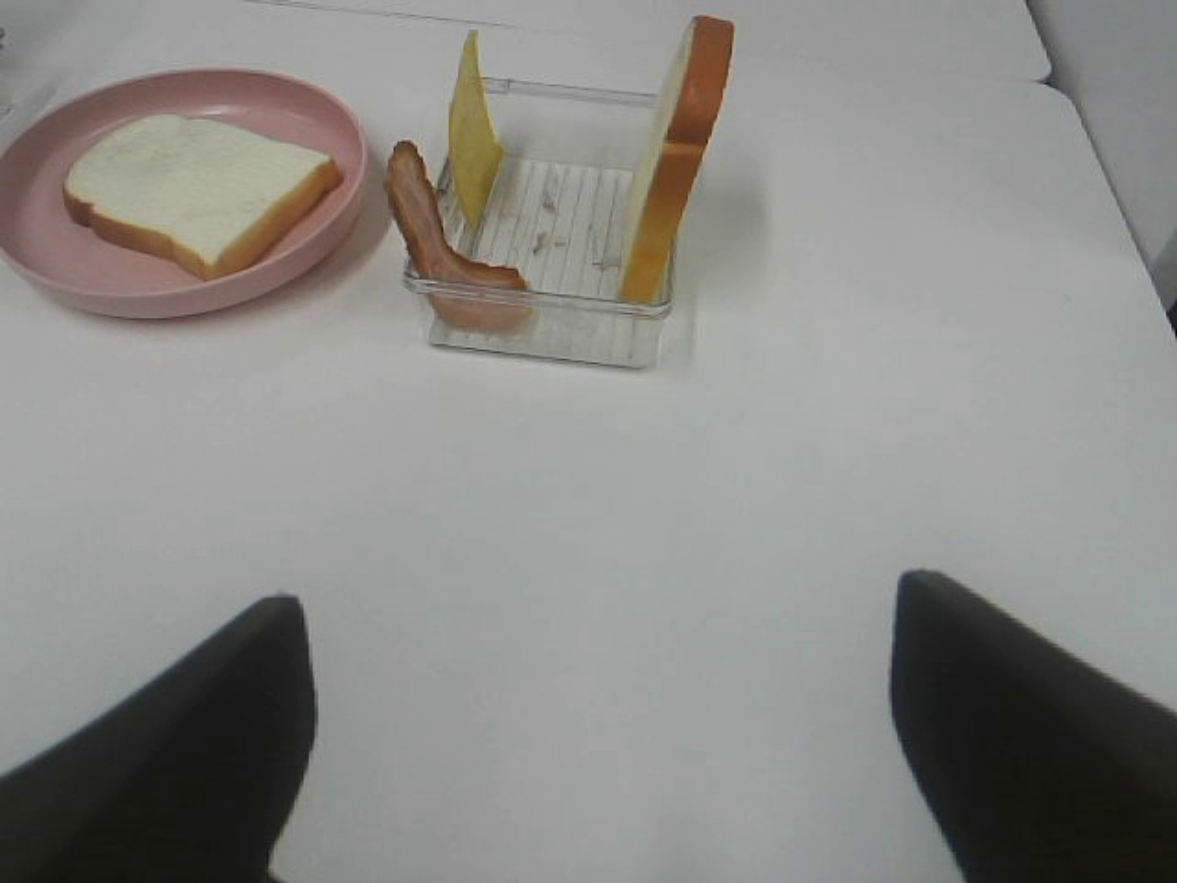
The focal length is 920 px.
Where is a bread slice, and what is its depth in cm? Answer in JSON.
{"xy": [203, 194], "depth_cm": 51.2}
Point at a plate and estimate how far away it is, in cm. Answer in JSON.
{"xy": [92, 275], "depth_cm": 49.6}
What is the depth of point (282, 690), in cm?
10.7
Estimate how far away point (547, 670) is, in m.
0.368
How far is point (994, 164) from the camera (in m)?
0.603
